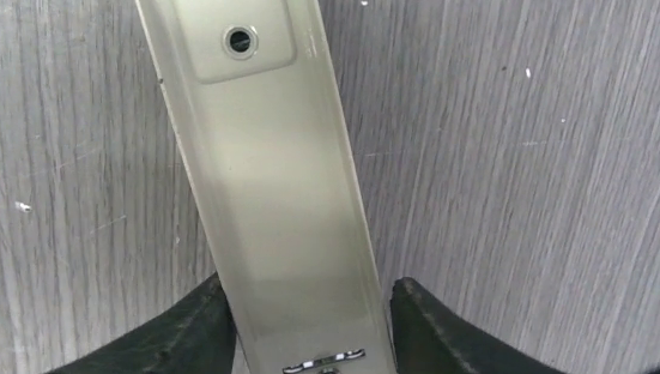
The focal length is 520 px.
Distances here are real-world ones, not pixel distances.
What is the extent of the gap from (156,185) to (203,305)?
0.047 metres

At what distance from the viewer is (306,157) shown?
0.373 feet

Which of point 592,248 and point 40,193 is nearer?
point 40,193

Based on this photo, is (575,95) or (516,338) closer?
(575,95)

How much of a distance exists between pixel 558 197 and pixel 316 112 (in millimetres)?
109

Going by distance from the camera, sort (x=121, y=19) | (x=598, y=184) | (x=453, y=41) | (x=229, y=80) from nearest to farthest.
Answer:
(x=229, y=80) → (x=121, y=19) → (x=453, y=41) → (x=598, y=184)

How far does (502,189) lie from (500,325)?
2.09 inches

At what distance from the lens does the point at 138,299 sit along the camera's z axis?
0.500ft

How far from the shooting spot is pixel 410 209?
16.7cm

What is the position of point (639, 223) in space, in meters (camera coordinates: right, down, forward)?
(0.116, 0.014, 0.194)

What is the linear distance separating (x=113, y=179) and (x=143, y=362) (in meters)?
0.074

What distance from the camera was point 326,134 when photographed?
0.113 metres

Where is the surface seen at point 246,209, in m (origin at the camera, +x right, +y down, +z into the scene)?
(-0.019, 0.005, 0.114)

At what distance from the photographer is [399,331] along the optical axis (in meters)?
0.124

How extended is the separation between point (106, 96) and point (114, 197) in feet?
0.090

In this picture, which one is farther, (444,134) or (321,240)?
(444,134)

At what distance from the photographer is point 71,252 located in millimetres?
144

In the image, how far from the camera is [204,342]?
102mm

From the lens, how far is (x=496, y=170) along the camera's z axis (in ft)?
0.564

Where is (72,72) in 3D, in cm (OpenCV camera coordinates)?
(-6.5, -2.9, 13.2)

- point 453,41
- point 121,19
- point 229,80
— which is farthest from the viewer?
point 453,41

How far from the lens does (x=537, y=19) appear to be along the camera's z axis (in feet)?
0.529
